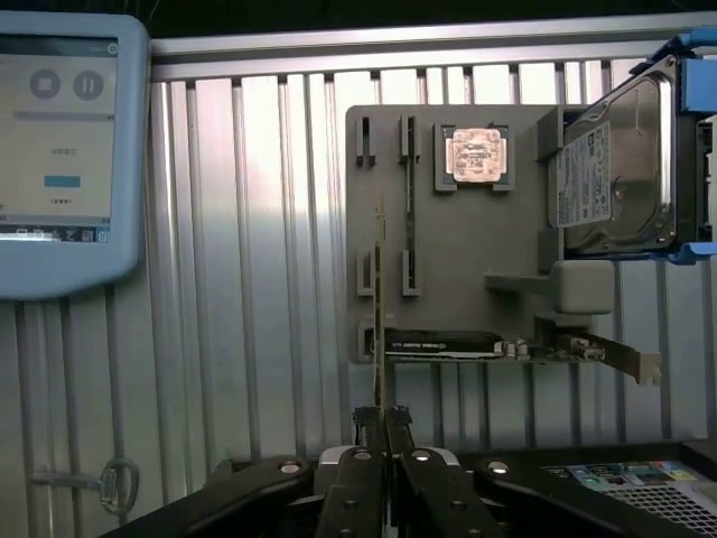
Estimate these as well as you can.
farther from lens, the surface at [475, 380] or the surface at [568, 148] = surface at [475, 380]
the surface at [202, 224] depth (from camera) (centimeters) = 37.7
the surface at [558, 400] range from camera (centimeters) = 37.8
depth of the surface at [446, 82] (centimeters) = 37.5
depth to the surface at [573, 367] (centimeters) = 37.9
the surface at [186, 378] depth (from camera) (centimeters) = 37.9
